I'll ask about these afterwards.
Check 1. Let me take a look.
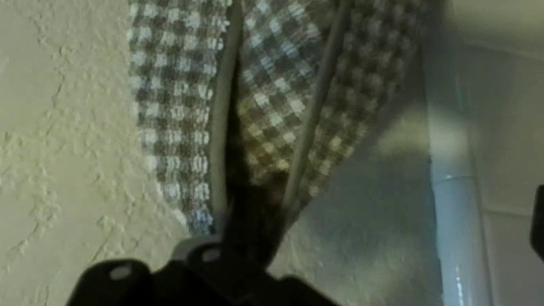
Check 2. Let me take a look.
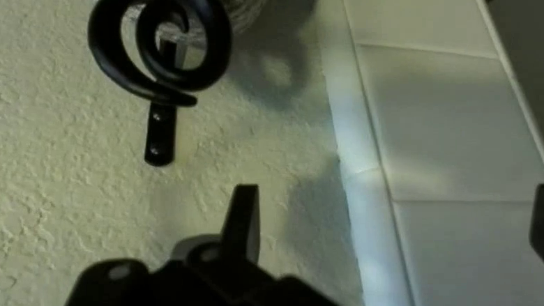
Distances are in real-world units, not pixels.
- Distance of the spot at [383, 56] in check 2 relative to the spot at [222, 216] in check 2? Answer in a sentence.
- Measured point to point, the spot at [222, 216] in check 2 and the spot at [383, 56] in check 2 are 145 mm apart.
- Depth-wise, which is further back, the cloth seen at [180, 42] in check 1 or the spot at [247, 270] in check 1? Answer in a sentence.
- Out of the cloth seen at [180, 42] in check 1 and the spot at [247, 270] in check 1, the one further from the camera is the cloth seen at [180, 42] in check 1.
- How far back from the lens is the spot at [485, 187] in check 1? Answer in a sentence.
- The range from the camera to the spot at [485, 187] in check 1 is 276 mm.
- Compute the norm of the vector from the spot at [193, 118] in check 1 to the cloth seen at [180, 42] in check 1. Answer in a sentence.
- The straight-line distance between the spot at [193, 118] in check 1 and the cloth seen at [180, 42] in check 1 is 24 mm.
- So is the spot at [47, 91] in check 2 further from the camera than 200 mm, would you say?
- yes
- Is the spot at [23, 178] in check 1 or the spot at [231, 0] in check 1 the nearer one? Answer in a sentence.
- Of the spot at [23, 178] in check 1 and the spot at [231, 0] in check 1, nearest the camera position is the spot at [231, 0] in check 1.
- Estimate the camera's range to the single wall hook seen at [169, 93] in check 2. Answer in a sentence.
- From where the picture was taken, the single wall hook seen at [169, 93] in check 2 is about 184 mm away.
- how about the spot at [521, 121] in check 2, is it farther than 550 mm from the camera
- no
